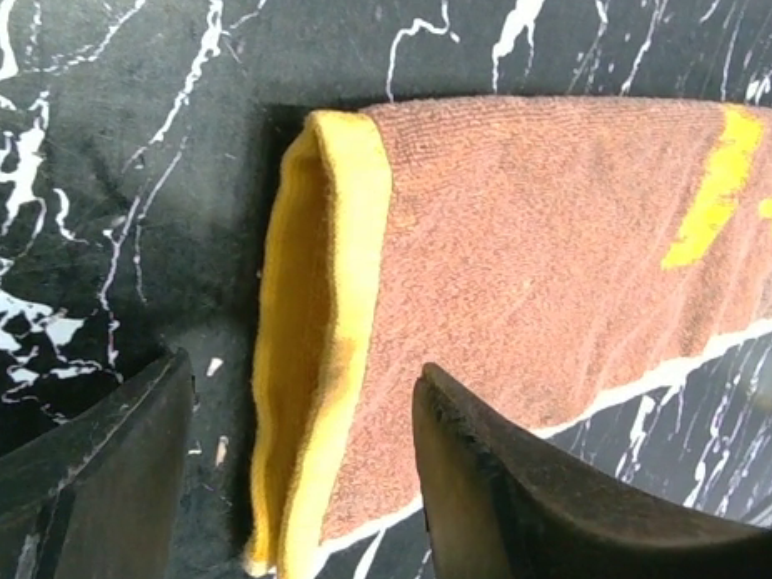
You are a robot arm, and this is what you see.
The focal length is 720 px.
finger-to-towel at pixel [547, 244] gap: 11 centimeters
